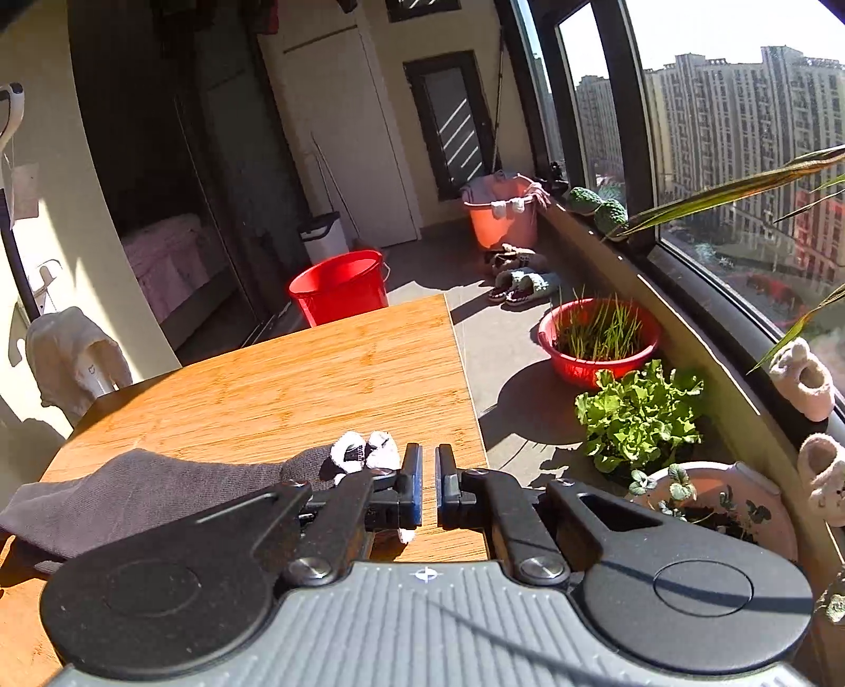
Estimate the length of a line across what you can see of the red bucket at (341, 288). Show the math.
Physical size ≈ 33.1 cm
Edge pixels: (293, 300), (387, 273)
Size in the image = √((387 − 293)² + (300 − 273)²) = 98 px
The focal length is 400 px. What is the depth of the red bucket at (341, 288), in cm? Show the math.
Depth = focal length × physical size / size in the image = 400 × 33.1 / 98 = 135.1 cm
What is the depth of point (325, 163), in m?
2.225
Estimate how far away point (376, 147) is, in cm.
219.3
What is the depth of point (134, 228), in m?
1.489
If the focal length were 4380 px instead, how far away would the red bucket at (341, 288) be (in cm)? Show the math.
Depth = focal length × physical size / size in the image = 4380 × 33.1 / 98 = 1479.4 cm
